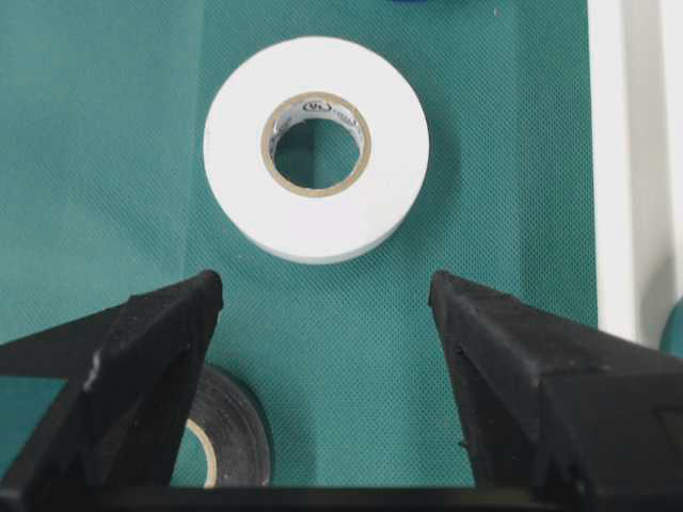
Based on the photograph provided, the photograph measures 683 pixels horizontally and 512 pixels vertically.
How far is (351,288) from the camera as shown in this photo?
24.3cm

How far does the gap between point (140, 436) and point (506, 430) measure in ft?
0.211

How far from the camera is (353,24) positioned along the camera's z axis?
0.257 metres

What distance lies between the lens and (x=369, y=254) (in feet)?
0.803

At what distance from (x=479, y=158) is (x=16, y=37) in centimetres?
17.6

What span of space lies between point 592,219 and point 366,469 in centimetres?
11.8

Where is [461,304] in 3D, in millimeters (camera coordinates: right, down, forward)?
(23, 7, 126)

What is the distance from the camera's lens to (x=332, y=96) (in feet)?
0.766

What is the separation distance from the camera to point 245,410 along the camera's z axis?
0.219 m

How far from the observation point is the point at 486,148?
250 mm

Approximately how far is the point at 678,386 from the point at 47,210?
22.0 cm

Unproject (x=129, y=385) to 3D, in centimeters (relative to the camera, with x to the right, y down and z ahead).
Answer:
(-3.0, 1.8, 10.2)

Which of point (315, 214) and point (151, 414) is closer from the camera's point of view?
point (151, 414)

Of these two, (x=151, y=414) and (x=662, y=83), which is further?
(x=662, y=83)

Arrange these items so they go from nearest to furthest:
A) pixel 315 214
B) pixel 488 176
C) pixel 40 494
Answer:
pixel 40 494
pixel 315 214
pixel 488 176

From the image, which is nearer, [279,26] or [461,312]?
[461,312]

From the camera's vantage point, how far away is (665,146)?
0.248 meters

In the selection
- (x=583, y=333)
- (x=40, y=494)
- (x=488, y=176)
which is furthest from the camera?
(x=488, y=176)

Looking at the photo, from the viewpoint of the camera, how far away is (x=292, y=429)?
236mm

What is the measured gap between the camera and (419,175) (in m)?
0.229

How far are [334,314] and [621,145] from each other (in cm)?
10.6

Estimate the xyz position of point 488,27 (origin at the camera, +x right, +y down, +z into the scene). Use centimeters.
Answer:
(5.6, -8.8, 25.6)

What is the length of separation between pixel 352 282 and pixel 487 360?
13.3cm
